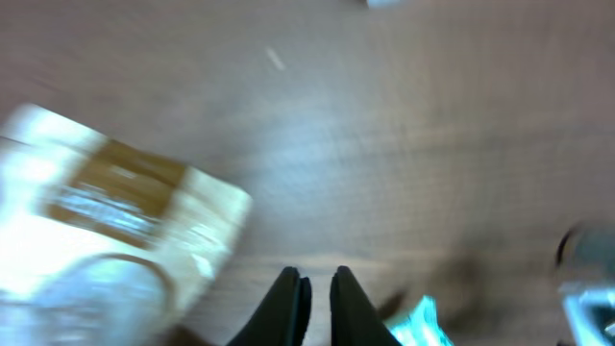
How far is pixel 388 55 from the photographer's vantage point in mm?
267

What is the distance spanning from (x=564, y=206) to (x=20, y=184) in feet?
1.44

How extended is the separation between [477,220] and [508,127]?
93 millimetres

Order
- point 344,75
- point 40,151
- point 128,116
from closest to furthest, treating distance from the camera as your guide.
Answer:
1. point 40,151
2. point 128,116
3. point 344,75

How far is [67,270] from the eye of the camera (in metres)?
0.19

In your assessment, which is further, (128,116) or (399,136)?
(399,136)

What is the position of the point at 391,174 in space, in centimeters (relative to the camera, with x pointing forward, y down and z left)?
(26.5, 0.0, -7.0)

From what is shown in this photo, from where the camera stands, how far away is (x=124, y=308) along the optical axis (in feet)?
0.64

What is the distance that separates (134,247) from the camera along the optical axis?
0.653ft

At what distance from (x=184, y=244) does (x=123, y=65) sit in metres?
0.14

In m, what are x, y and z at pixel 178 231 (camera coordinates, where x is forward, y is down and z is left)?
(0.209, 0.038, 0.088)

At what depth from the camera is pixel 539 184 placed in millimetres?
296

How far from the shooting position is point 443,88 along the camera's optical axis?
10.90 inches

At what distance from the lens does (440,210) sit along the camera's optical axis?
0.897ft

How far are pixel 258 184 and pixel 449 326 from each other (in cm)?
20.7

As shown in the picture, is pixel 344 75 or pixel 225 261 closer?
pixel 225 261

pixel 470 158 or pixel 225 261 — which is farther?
pixel 470 158

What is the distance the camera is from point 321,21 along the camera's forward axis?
0.26m

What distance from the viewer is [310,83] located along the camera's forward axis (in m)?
0.25

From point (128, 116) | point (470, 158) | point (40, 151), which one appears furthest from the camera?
point (470, 158)

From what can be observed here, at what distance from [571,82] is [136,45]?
1.294 ft

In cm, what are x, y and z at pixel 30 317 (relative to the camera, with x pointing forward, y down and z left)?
(18.1, 8.4, 16.3)

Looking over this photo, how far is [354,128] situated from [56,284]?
22.8 cm
